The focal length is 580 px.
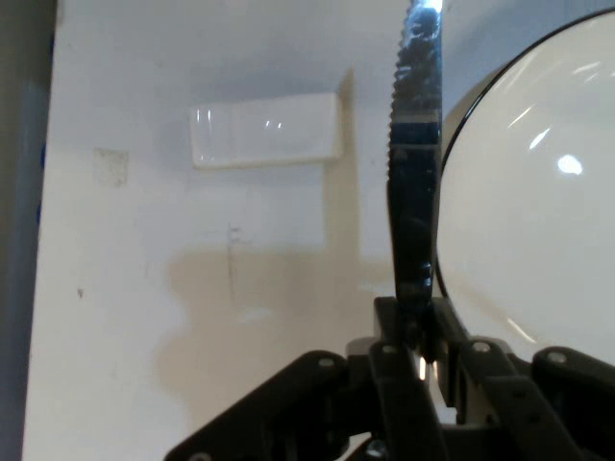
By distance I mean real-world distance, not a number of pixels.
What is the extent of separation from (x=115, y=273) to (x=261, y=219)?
0.085m

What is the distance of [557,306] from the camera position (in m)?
0.278

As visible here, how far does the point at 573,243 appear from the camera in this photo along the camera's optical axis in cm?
27.6

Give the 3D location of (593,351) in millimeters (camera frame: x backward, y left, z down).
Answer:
(-278, -135, 57)

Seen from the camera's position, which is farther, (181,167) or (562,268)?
(181,167)

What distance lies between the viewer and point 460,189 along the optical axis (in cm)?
26.6

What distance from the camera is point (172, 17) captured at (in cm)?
30.0

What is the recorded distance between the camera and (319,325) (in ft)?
0.982

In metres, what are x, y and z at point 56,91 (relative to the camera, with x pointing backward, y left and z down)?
(-0.311, 0.133, -0.073)

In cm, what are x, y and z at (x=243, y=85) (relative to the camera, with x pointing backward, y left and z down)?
(-29.7, 3.3, -7.4)

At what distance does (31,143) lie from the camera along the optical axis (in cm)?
52.2

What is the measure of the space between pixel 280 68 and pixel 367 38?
0.046 metres

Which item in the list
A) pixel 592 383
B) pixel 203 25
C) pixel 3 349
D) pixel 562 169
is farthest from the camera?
pixel 3 349

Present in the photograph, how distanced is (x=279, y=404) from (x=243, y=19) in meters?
0.229

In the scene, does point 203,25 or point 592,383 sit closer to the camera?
point 592,383

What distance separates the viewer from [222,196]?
11.88 inches

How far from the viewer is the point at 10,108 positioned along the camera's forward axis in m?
0.496

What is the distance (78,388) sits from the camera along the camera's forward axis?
0.319 metres

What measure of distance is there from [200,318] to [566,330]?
182mm

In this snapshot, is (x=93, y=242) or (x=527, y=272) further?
(x=93, y=242)

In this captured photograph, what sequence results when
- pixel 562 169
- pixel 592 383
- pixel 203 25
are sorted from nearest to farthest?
pixel 592 383
pixel 562 169
pixel 203 25

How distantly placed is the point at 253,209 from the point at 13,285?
1.149 feet

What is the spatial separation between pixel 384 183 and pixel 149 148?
124mm
